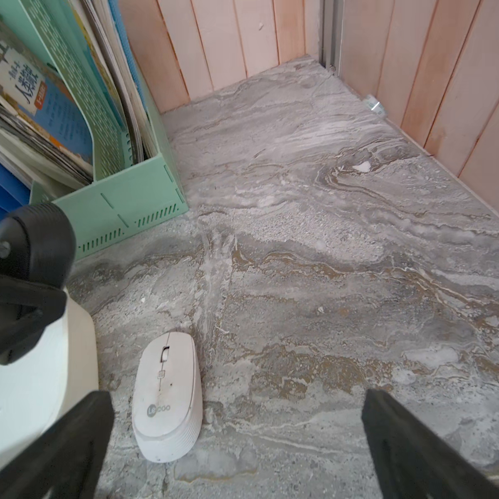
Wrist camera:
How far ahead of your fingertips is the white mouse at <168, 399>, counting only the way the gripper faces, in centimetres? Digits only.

9.4

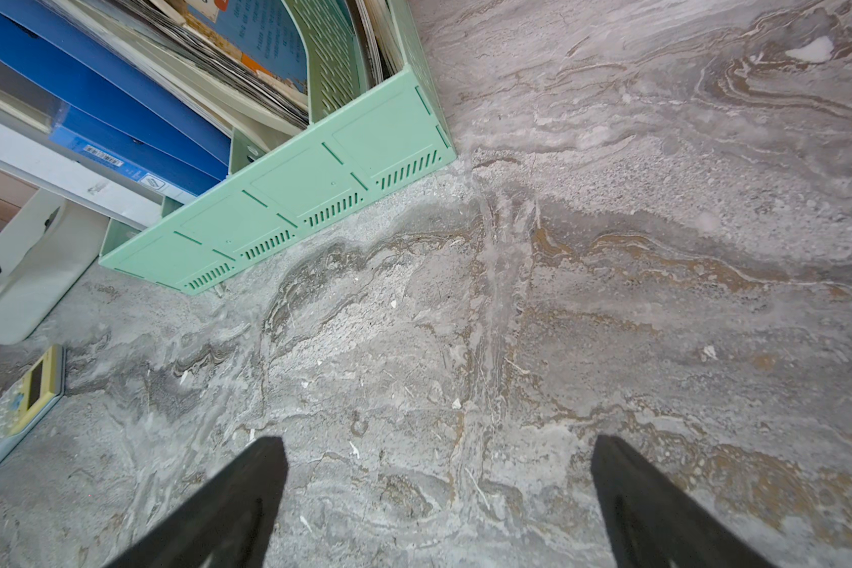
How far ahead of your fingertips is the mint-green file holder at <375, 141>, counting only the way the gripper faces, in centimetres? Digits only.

21.3

